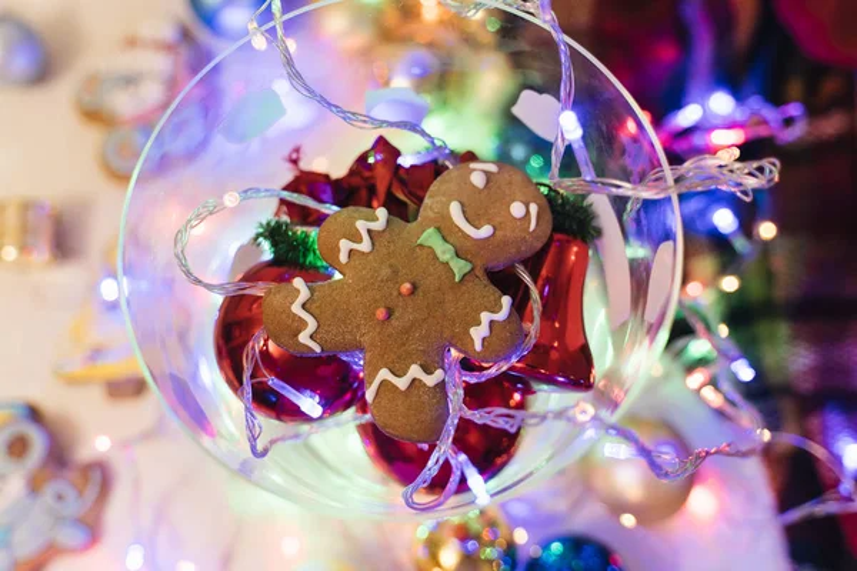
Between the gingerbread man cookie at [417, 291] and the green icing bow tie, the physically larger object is the gingerbread man cookie.
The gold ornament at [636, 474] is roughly 0.044 metres across.
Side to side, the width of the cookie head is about 0.040 metres.
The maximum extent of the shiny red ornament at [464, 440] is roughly 0.064 metres.
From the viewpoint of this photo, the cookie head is 0.322 metres away.
